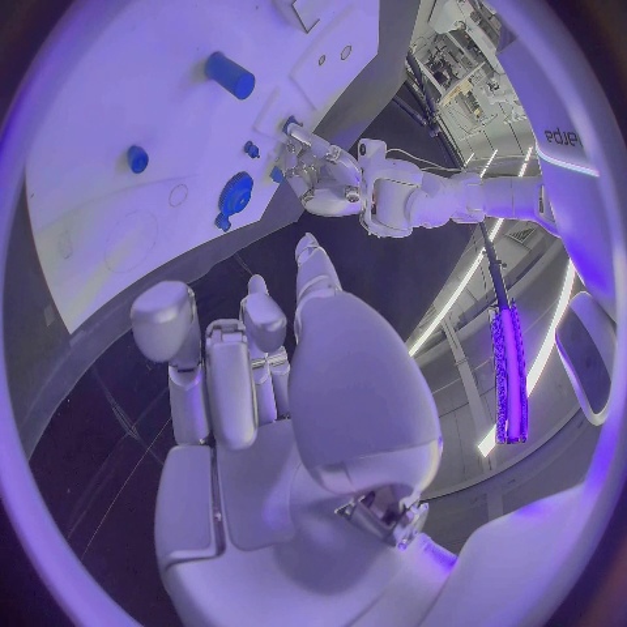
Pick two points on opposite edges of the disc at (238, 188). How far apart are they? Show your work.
Actual size ≈ 5.8 cm
Opposite edges: (225, 215), (246, 173)
Size in the image = √((246 - 225)² + (215 - 173)²) = 47 px
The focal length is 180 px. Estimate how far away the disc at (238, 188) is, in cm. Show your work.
Distance from the camera = focal length × actual size / size in the image = 180 × 5.8 / 47 = 22.2 cm
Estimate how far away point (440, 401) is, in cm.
209.1
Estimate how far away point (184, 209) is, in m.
0.162
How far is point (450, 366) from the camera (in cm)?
214.0
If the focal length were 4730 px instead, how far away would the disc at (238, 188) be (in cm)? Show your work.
Distance from the camera = focal length × actual size / size in the image = 4730 × 5.8 / 47 = 583.7 cm
